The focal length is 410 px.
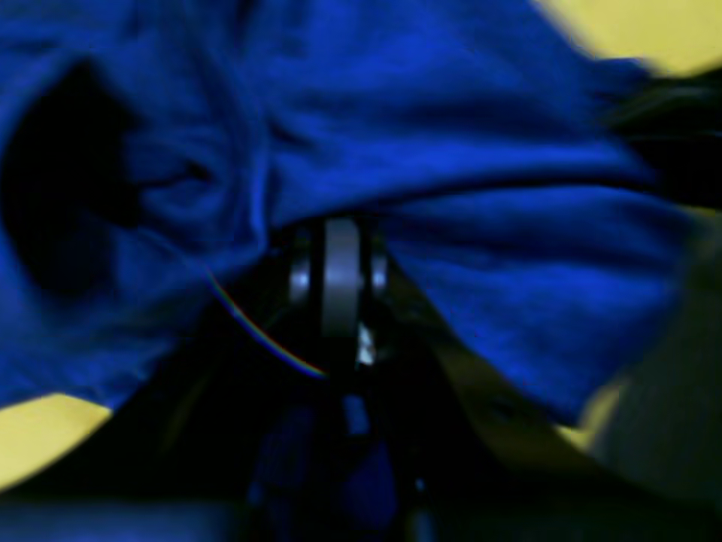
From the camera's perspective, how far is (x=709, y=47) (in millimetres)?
197

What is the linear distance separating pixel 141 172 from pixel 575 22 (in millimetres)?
184

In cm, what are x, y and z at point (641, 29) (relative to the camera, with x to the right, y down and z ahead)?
(12.5, -10.8, 18.9)

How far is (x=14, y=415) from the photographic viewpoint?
0.121m

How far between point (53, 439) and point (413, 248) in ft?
0.420

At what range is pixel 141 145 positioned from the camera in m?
0.107

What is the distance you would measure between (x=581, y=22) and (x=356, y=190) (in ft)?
0.485

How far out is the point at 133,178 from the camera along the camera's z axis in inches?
4.22

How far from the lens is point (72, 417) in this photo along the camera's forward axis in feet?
0.409

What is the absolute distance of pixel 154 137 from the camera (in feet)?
0.350

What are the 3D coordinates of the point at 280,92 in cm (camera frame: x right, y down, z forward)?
(-2.2, -4.8, 10.9)

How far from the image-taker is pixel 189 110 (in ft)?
0.352

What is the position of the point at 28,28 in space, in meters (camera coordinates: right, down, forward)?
(-0.088, -0.065, 0.103)

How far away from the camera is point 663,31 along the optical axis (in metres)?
0.190

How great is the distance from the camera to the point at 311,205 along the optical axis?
0.343ft
